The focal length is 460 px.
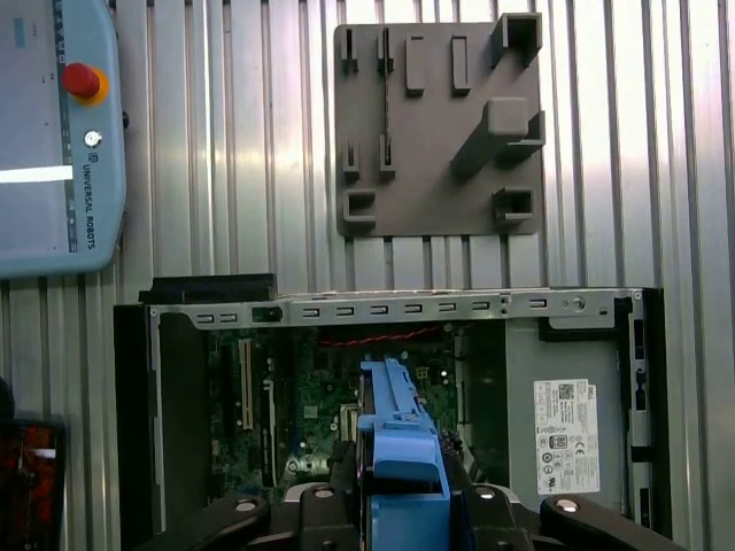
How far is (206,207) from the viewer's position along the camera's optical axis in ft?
1.517

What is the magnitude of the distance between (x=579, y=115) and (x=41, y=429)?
633 millimetres

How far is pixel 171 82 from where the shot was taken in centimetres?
46.6

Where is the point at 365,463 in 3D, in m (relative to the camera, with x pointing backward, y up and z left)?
(-0.126, -0.051, 0.001)

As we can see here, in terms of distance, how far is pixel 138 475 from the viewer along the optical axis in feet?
0.957

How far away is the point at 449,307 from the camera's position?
0.294m

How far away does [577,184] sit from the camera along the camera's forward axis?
0.465 metres

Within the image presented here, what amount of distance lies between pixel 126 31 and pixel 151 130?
0.108 meters

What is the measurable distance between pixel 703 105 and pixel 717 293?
0.643 feet

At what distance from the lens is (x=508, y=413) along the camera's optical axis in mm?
308

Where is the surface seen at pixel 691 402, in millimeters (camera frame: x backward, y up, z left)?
(-464, -126, -335)

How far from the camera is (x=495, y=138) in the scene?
33.1 centimetres

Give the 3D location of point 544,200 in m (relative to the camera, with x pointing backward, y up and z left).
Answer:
(-0.465, 0.083, -0.182)

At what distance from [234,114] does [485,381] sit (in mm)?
357

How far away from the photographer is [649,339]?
0.297 metres

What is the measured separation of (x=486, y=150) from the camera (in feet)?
1.207

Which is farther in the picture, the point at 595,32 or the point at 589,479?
the point at 595,32

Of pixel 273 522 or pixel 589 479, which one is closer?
pixel 273 522

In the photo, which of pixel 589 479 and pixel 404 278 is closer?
pixel 589 479

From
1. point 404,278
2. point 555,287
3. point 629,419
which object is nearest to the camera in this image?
point 629,419

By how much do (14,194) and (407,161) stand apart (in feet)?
1.261

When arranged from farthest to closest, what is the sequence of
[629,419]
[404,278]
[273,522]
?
[404,278], [629,419], [273,522]

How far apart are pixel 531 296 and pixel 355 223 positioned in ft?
0.610
